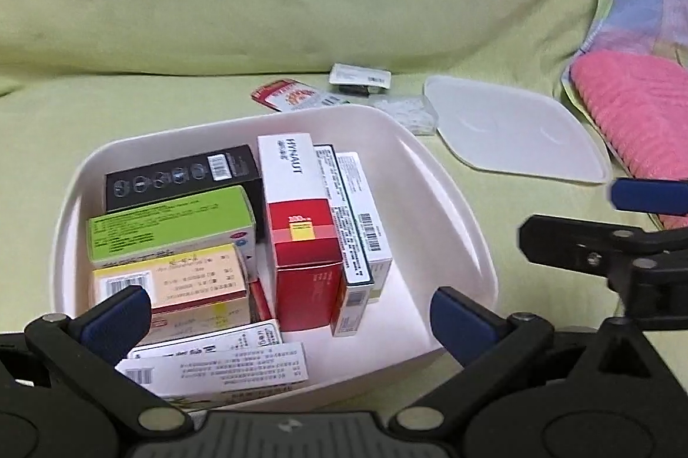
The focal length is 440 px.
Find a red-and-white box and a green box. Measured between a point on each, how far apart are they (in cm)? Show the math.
Red-and-white box: pixel (303, 235), depth ≈ 29.1 cm
Green box: pixel (208, 219), depth ≈ 30.4 cm
Offset in the image plane ≈ 6.6 cm
Depth offset = 30.4 - 29.1 = 1.3 cm
Distance = sqrt(offset in the image plane^2 + depth offset^2) = sqrt(6.6^2 + 1.3^2) = 6.7 cm
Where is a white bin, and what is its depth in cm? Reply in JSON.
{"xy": [437, 243], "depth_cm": 32.6}
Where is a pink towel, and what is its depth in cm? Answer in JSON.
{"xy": [665, 118], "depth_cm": 48.5}
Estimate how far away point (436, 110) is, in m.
0.578
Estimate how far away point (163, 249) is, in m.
0.290
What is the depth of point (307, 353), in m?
0.333
